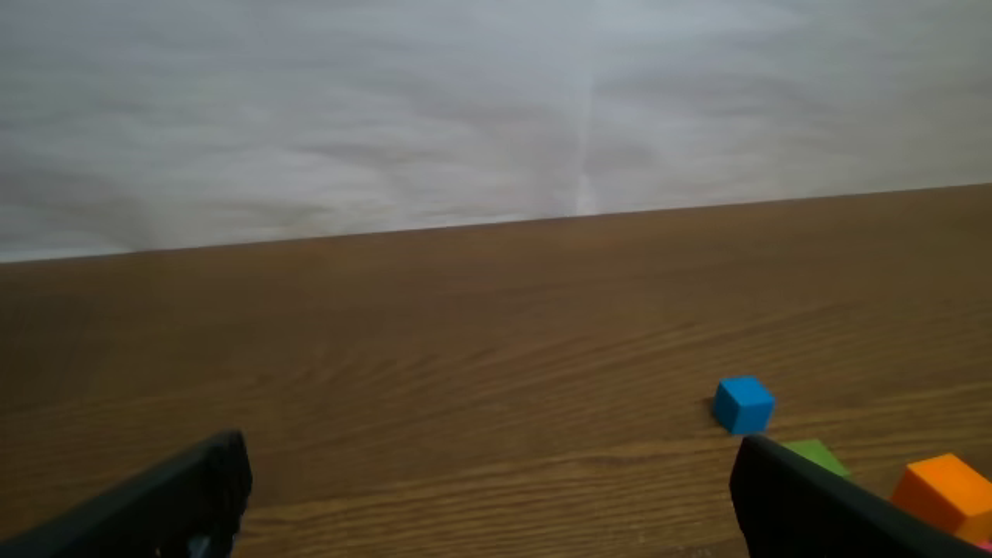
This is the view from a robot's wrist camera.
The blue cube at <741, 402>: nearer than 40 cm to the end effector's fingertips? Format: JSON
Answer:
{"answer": true}
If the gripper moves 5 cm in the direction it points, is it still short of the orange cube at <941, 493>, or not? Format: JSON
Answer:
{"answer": true}
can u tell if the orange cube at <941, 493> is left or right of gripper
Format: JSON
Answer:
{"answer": "right"}
